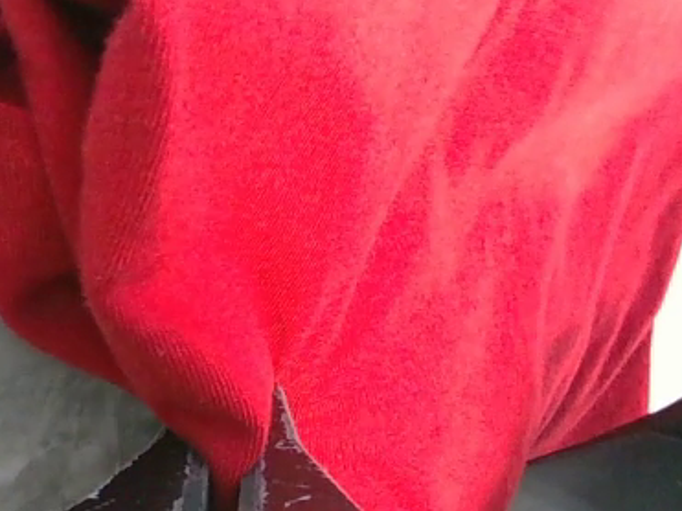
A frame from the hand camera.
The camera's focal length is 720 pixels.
Is the spot at (6, 252) more than 70 millimeters from where the picture was taken?
Yes
Which sits closer to the camera, the spot at (392, 458) or the spot at (155, 120), in this frame?
Between the spot at (392, 458) and the spot at (155, 120), the one closer to the camera is the spot at (155, 120).
Of the spot at (175, 94) and the spot at (467, 464), which one is farther from the camera?
Of the spot at (467, 464) and the spot at (175, 94), the one sitting further away is the spot at (467, 464).
Estimate the distance between the camera and the spot at (339, 94).
The estimated depth of the spot at (339, 94) from the camera is 123 millimeters.
